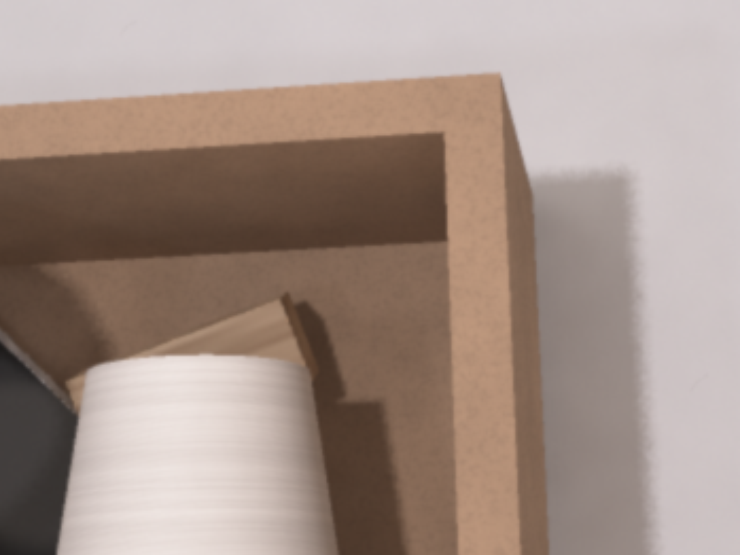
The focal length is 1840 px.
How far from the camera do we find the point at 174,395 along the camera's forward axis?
455 mm

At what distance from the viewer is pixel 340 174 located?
18.45 inches

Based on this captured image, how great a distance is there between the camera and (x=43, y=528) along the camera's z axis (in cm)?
54.0

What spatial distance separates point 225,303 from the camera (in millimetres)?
554

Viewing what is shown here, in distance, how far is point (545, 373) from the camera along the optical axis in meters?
0.541

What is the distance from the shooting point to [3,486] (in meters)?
0.544

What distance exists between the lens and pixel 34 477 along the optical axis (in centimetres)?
54.3

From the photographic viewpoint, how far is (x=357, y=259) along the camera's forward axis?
21.66 inches
